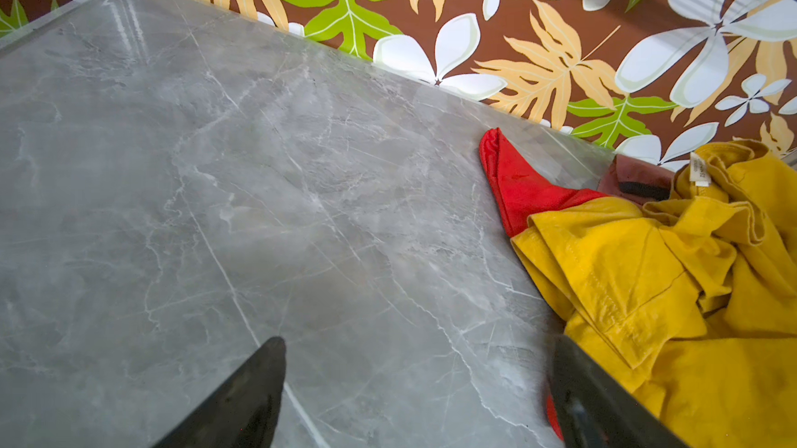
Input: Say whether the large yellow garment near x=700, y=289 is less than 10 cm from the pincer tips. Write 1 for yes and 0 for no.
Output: 0
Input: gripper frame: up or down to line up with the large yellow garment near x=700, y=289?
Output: down
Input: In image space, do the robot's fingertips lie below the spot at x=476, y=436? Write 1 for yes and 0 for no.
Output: 0
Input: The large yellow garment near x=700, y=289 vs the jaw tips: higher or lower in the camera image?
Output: higher
